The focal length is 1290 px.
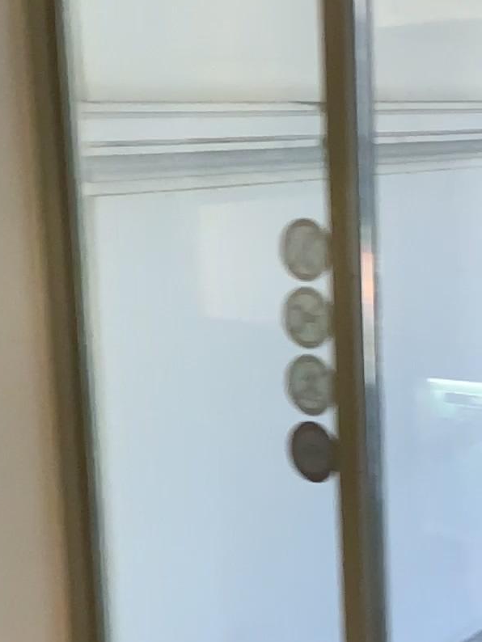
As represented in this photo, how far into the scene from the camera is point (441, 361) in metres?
3.56

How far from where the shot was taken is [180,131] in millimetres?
2668

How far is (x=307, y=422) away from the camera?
2.06m

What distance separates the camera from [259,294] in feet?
9.68

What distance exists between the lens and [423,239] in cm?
344

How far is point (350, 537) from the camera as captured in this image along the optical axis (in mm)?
1910

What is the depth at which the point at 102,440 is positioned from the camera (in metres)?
2.63
